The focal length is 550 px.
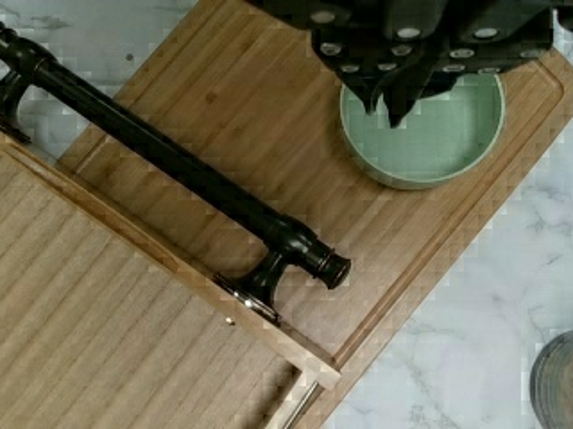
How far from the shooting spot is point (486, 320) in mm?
435

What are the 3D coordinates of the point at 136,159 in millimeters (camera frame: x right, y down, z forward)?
(-122, -45, 448)

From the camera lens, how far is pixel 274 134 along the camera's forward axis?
44.8cm

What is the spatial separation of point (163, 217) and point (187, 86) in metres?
0.111

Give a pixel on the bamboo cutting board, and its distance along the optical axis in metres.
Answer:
(267,168), 0.444 metres

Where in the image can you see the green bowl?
[425,134]

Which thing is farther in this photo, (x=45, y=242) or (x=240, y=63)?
(x=240, y=63)

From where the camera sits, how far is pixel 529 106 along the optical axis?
0.441m

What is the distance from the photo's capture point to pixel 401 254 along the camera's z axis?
426mm

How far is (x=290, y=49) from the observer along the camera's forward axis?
459mm

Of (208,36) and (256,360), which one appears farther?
(208,36)

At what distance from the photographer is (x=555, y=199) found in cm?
44.7

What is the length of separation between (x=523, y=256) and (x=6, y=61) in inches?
16.32

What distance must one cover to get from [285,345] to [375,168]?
0.471 feet

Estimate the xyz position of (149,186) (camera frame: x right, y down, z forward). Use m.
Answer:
(-0.111, -0.022, 0.445)

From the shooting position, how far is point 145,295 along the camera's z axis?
16.41 inches

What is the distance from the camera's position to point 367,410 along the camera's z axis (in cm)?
42.6

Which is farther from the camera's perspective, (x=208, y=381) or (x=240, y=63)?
(x=240, y=63)

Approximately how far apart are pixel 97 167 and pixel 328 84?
200 millimetres
